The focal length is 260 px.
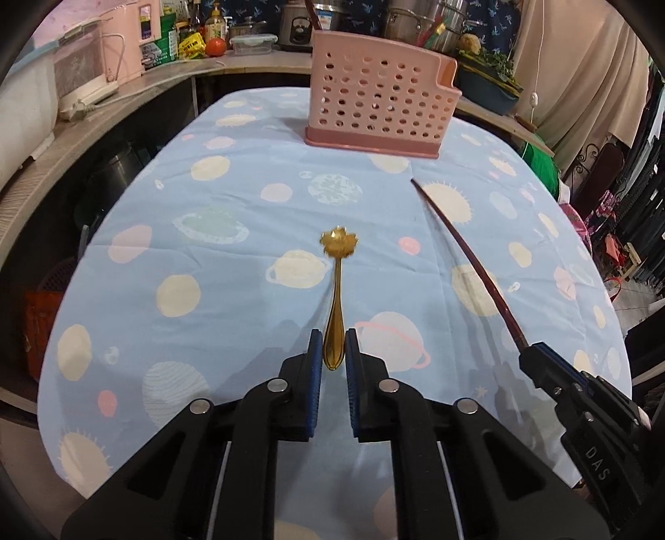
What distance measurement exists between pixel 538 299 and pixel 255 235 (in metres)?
0.268

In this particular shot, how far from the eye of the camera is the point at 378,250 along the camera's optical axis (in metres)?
0.198

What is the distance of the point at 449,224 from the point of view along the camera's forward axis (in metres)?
0.223

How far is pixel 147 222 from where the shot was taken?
18.5cm

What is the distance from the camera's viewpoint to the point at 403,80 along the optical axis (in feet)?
0.706

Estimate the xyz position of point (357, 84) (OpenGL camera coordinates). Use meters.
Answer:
(0.026, 0.199, -0.222)

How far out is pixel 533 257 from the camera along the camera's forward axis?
222 mm

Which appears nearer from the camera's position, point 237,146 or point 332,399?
point 332,399

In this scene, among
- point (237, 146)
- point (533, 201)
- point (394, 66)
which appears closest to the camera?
point (394, 66)

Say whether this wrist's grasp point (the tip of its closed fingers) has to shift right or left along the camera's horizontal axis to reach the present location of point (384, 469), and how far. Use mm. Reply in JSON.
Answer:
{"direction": "right", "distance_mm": 29}

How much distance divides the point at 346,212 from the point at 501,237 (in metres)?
0.171

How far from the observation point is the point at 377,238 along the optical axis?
206mm

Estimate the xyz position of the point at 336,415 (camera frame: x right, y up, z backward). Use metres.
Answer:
(0.002, -0.081, -0.125)

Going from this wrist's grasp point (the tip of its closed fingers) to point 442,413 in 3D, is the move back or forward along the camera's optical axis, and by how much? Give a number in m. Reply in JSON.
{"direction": "back", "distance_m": 0.063}

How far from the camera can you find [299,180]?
23.7cm

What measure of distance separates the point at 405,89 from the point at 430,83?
32 millimetres

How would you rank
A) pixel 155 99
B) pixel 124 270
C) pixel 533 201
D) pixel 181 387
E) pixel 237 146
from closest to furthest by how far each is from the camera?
pixel 181 387, pixel 124 270, pixel 237 146, pixel 533 201, pixel 155 99

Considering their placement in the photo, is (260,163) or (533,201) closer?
(260,163)

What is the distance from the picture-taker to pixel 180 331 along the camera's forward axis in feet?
0.454

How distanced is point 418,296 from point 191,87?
2.254ft

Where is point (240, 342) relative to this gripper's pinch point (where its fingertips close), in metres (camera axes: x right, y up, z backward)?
(-0.055, -0.009, -0.012)

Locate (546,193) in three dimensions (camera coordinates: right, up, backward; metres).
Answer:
(0.413, 0.148, -0.350)

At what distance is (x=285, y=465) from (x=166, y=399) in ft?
0.258

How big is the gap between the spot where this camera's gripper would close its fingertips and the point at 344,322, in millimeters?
30

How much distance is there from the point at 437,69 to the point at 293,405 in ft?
1.054

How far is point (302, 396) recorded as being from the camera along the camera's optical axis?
3.03 inches

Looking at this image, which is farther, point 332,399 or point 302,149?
point 302,149
